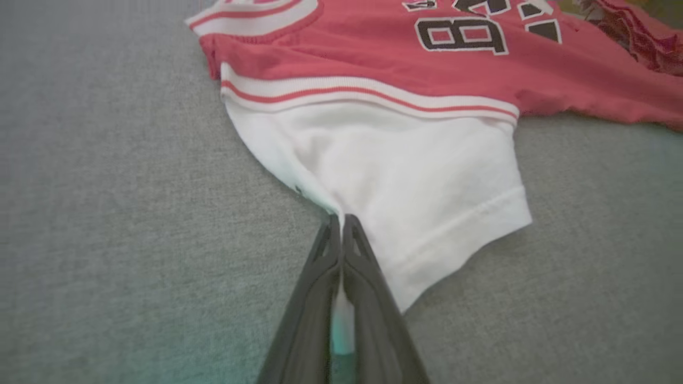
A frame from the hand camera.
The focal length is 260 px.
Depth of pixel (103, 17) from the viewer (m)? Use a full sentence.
In this image, the depth of pixel (103, 17) is roughly 0.162m.

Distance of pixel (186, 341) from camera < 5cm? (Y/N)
N

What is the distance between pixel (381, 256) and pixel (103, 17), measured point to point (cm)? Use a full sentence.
The segment joining pixel (381, 256) and pixel (103, 17) has a length of 23.3cm.

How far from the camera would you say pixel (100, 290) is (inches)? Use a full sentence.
In camera coordinates, pixel (100, 290) has a depth of 3.3in.

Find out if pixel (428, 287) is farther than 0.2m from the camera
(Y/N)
N

